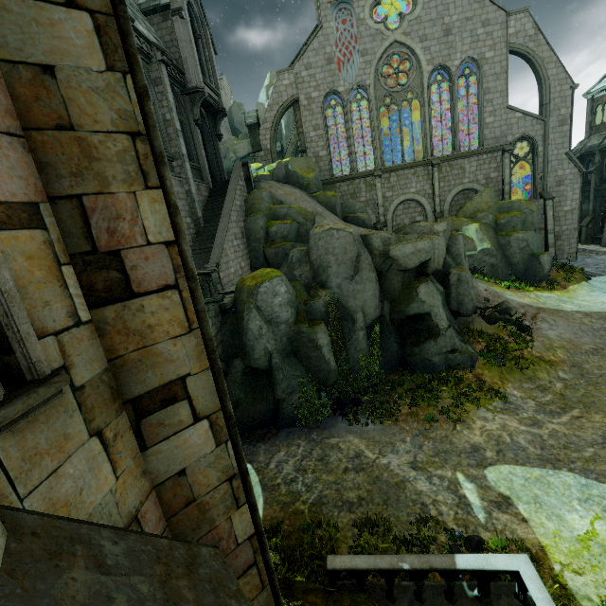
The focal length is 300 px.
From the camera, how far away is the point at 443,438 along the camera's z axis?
1166 centimetres

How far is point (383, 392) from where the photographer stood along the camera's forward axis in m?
14.9

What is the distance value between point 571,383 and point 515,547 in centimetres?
954

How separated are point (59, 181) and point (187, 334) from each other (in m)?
1.61

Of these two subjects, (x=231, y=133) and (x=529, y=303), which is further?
(x=231, y=133)

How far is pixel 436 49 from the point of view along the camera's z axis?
2433 centimetres

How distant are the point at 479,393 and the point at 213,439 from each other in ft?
44.6

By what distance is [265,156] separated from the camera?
27781mm

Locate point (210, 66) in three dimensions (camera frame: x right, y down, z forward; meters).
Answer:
(-6.62, -16.93, 21.72)

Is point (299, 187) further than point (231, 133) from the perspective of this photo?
No

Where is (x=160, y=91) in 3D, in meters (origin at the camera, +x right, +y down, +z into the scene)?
(-7.55, -11.21, 16.05)

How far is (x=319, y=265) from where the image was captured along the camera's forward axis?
14.8m

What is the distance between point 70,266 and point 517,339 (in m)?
19.5

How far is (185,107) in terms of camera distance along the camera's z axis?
63.3ft

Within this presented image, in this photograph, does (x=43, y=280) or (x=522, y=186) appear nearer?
(x=43, y=280)

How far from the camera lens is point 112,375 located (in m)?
2.68

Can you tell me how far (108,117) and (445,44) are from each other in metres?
31.7

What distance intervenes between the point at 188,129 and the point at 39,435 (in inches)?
857

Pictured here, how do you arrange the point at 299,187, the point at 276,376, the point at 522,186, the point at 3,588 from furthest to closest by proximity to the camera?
the point at 522,186 > the point at 299,187 > the point at 276,376 > the point at 3,588

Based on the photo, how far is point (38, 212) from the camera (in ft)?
7.26

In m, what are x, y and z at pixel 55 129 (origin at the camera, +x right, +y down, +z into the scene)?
(-1.87, -1.31, 2.29)

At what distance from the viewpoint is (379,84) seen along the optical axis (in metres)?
25.5

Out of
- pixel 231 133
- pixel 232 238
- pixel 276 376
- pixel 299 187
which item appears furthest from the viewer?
pixel 231 133
